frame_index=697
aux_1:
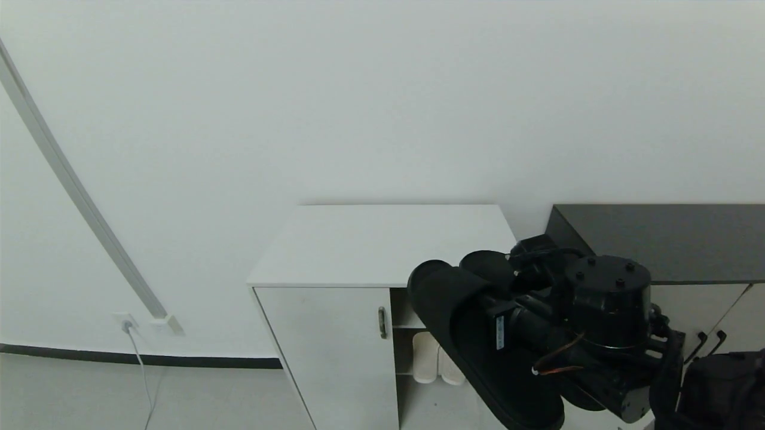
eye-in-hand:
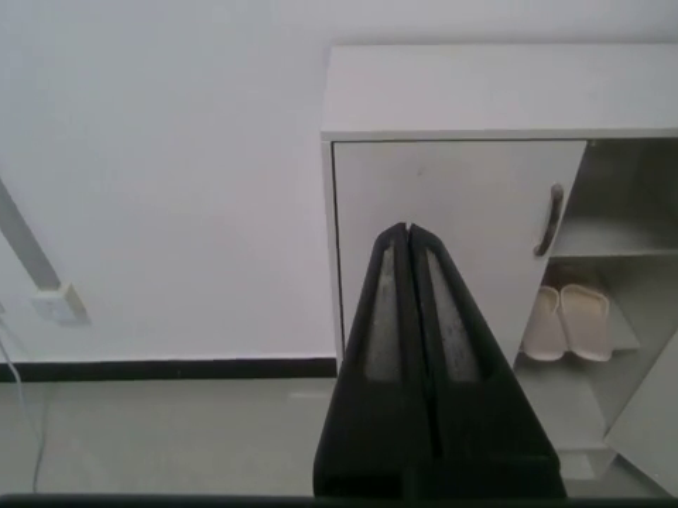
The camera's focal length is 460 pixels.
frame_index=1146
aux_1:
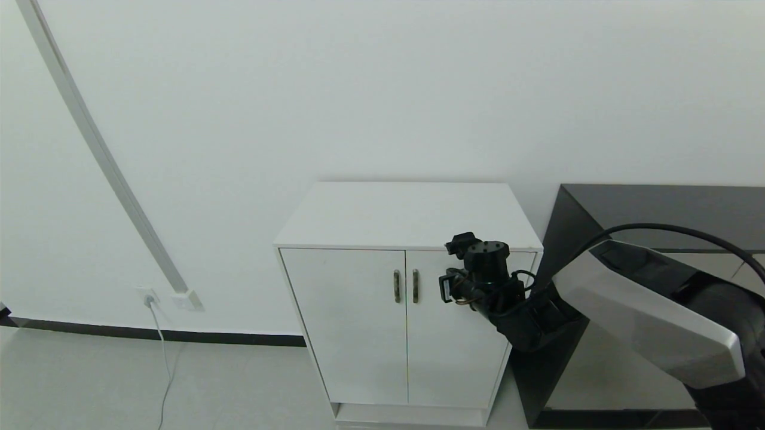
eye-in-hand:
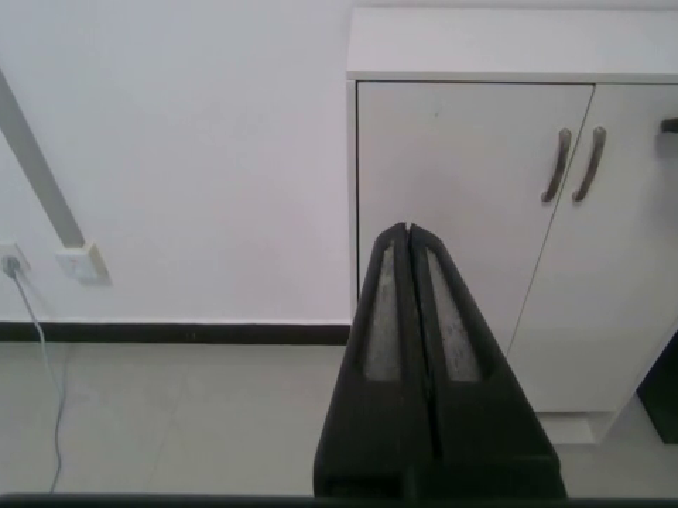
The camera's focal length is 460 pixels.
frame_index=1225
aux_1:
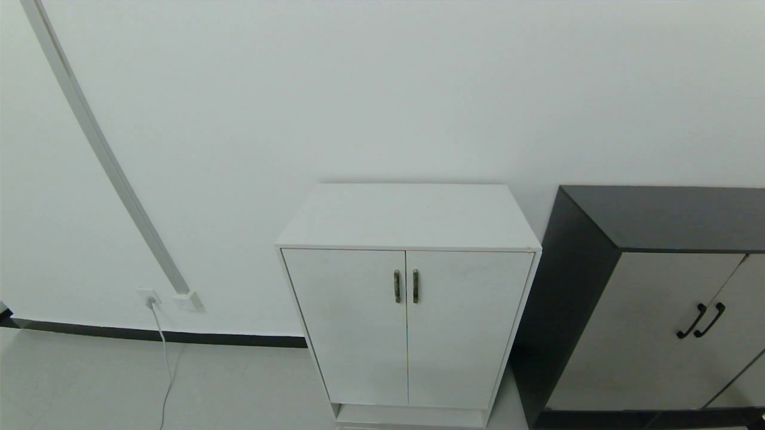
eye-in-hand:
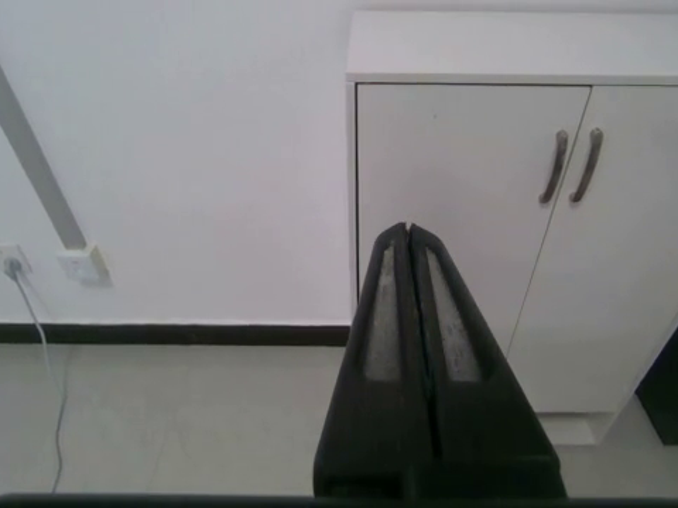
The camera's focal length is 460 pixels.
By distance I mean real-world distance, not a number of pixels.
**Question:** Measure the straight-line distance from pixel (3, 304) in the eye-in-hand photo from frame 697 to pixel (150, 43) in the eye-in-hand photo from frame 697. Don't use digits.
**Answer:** six hundred eighty-three millimetres

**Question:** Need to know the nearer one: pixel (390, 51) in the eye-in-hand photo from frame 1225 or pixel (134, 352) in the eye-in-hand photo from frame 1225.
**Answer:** pixel (390, 51) in the eye-in-hand photo from frame 1225

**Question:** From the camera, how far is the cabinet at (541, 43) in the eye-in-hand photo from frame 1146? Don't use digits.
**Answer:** five hundred thirty-three millimetres

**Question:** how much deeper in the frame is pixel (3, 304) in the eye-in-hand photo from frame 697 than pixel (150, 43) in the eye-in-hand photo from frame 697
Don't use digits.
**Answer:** three hundred forty-two millimetres

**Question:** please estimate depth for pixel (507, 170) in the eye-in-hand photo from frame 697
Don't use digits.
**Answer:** four hundred fifty-three millimetres

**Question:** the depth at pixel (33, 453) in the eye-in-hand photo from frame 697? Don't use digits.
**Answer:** one thousand forty-eight millimetres

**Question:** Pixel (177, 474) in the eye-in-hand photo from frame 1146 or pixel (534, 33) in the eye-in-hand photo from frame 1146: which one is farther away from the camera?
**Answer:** pixel (177, 474) in the eye-in-hand photo from frame 1146

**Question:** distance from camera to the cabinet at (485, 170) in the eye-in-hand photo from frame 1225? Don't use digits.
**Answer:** five hundred thirty-three millimetres

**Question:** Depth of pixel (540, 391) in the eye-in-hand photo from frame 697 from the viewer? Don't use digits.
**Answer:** nine hundred thirty-one millimetres

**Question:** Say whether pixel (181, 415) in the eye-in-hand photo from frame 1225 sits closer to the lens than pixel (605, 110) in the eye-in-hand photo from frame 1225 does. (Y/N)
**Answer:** N

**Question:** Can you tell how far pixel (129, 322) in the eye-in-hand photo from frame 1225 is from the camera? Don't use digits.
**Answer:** one thousand one hundred sixty-seven millimetres

